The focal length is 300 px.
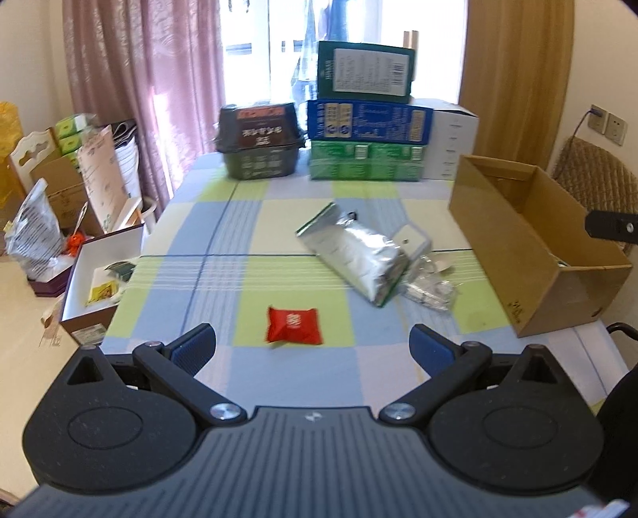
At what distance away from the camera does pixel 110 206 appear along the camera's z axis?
1.055m

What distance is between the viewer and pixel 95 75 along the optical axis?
1112 millimetres

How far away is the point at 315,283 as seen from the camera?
0.416 meters

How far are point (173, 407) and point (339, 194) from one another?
22.76 inches

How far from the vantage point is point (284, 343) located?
13.23 inches

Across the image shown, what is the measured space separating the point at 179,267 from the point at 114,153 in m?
1.075

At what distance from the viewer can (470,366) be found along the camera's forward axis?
0.076 metres

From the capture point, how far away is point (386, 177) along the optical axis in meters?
0.646

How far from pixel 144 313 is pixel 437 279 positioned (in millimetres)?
404

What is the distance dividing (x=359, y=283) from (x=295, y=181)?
0.339 m

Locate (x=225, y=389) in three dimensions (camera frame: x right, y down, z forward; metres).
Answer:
(-0.094, 0.144, 0.285)

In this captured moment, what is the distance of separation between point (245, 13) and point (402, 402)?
179.6 cm

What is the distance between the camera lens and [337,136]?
589 millimetres

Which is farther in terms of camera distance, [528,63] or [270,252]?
[528,63]

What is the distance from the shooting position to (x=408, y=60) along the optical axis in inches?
18.83

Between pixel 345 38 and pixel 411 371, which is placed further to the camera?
pixel 345 38

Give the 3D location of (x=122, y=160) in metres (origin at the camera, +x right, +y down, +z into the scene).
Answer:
(-0.923, -0.454, 1.173)

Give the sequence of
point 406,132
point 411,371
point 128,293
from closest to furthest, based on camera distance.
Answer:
point 411,371
point 128,293
point 406,132

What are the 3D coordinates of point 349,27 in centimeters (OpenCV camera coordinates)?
(24.8, -155.6, 158.9)

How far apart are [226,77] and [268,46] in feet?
1.059

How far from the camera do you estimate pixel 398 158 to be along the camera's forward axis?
615mm

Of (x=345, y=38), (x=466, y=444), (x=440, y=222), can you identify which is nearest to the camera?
(x=466, y=444)

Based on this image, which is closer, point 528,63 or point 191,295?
point 191,295
